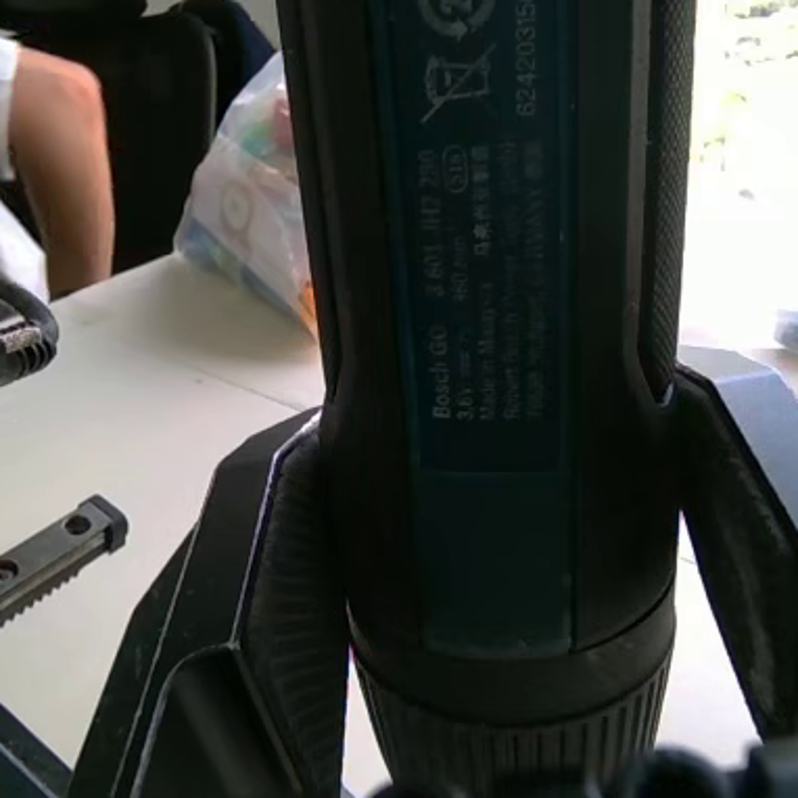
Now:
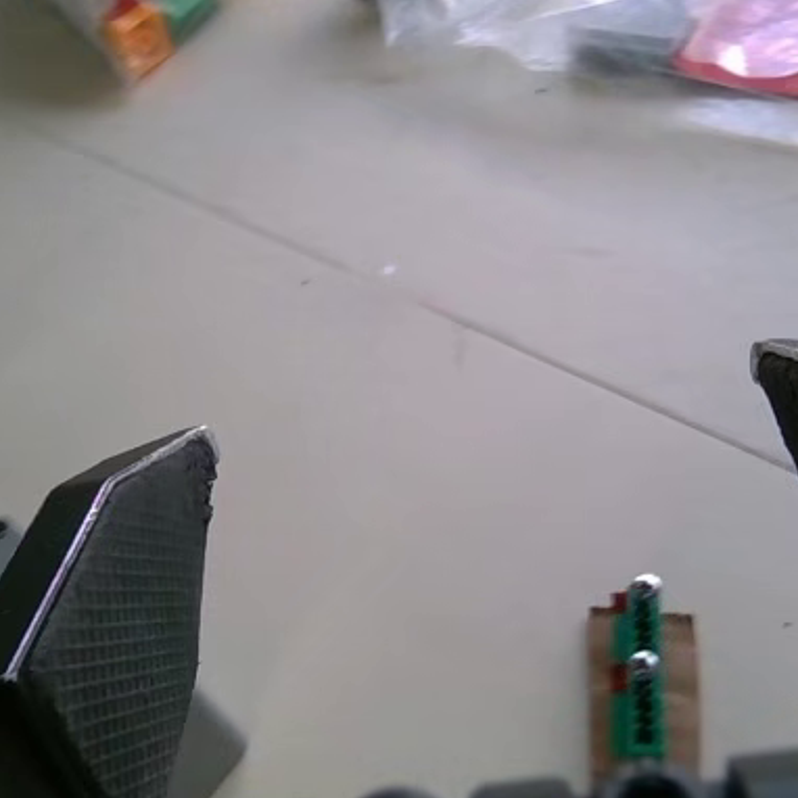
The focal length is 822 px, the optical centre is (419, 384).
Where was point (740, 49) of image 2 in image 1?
out of view
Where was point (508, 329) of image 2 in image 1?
out of view
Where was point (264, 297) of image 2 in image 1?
hidden
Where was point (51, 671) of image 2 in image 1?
on the gripper
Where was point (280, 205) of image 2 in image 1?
hidden
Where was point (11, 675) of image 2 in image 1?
on the gripper
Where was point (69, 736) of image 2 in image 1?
on the gripper
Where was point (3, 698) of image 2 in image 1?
on the gripper
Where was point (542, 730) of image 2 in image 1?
out of view
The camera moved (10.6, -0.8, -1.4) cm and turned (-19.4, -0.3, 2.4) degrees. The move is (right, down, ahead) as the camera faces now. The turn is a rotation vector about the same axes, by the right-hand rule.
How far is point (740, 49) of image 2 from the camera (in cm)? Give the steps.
In image 1: out of view, so can't triangulate
Estimated depth ~ 33.8 cm
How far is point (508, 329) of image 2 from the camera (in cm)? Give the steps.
In image 1: out of view, so can't triangulate
Estimated depth ~ 30.6 cm
